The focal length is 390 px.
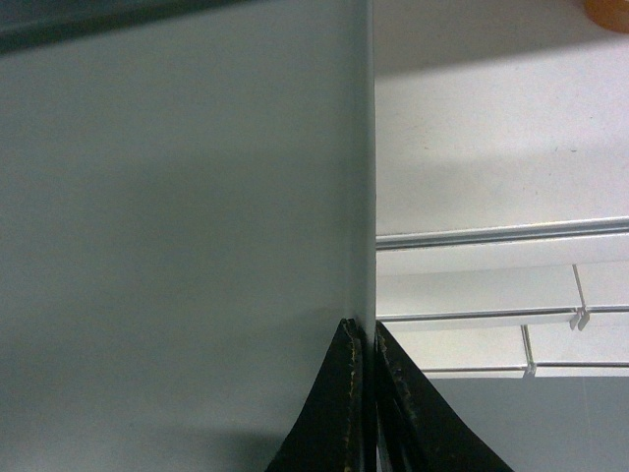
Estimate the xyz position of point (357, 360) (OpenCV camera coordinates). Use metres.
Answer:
(0.007, 0.024, 0.081)

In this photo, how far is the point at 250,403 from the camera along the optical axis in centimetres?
10.4

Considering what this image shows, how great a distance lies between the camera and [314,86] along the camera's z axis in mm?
132

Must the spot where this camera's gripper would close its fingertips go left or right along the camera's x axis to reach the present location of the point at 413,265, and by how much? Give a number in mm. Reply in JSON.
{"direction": "right", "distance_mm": 52}

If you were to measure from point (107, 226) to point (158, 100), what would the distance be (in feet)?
0.167

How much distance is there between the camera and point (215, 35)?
15.2cm

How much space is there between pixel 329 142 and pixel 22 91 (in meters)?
0.135

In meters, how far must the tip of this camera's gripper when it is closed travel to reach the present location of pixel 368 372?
0.015

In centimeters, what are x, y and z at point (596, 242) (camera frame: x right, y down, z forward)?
(16.1, 0.0, 23.0)

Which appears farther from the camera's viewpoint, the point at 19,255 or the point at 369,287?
the point at 19,255

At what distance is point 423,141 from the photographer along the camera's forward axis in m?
0.266

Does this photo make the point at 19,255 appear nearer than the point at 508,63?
Yes

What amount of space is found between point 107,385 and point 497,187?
0.230 m

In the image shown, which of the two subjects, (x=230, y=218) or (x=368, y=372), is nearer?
(x=368, y=372)

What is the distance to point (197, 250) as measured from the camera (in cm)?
12.5

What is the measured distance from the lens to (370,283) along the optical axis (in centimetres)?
10.0

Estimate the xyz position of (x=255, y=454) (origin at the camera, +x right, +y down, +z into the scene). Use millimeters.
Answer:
(-17, 54, 100)

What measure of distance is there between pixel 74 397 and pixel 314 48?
0.136 metres

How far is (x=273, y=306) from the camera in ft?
0.368

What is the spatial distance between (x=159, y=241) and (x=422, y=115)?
0.208 metres

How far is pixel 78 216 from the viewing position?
137 millimetres

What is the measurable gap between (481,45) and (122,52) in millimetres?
244

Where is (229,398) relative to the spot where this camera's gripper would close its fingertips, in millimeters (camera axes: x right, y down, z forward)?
(-34, 19, 5)

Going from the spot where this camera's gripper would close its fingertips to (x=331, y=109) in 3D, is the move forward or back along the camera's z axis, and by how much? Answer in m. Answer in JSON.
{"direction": "forward", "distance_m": 0.026}

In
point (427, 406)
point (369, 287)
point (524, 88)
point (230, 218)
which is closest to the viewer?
point (427, 406)

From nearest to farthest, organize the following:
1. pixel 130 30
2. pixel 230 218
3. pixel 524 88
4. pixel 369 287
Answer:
pixel 369 287 → pixel 230 218 → pixel 130 30 → pixel 524 88

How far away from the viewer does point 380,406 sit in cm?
8.2
